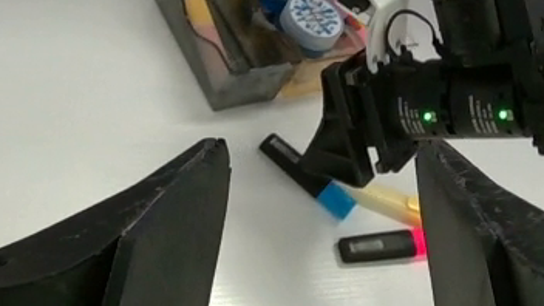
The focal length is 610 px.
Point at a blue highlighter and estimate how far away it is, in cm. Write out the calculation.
Position in the image: (331, 197)
Edges: (266, 137), (350, 212)
Apparent size = sqrt((350 - 266)**2 + (212 - 137)**2) = 113 px
Real size ~ 10.5 cm
Depth = focal length * real size / apparent size = 610 * 10.5 / 113 = 56.7 cm
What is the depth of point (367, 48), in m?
0.449
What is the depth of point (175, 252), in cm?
10.3
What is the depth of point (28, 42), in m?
0.533
